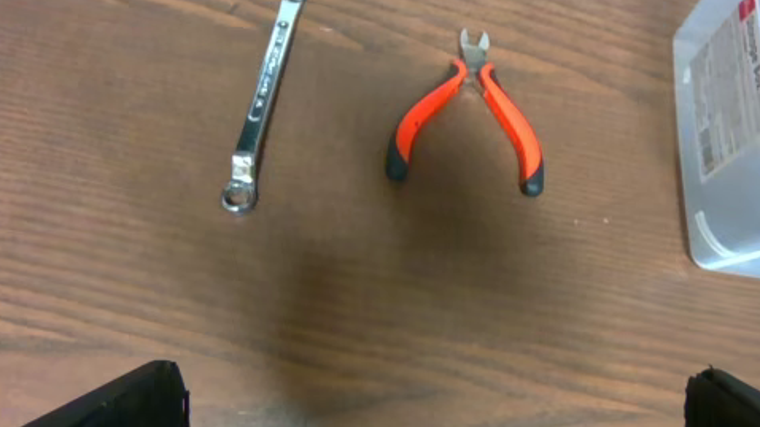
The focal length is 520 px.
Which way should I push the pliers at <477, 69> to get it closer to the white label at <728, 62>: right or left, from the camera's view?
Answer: Right.
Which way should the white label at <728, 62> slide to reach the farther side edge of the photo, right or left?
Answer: Left.
